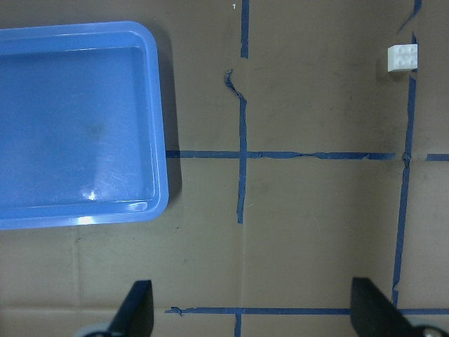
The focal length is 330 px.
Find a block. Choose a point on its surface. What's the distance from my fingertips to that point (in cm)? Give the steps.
Where the fingertips would meet: at (249, 286), depth ≈ 16.0 cm
Block: at (403, 55), depth ≈ 43.3 cm
Forward = object depth - fingertip depth = 43.3 - 16.0 = 27.3 cm
Right of the fingertips ≈ 22.4 cm
Down from the fingertips ≈ -20.8 cm
Straight-line distance = √(forward² + right² + down²) = √(27.3² + 22.4² + (-20.8)²) = 41.0 cm
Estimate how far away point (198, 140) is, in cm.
46.5
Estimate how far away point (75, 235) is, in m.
0.48
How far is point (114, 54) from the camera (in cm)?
45.1
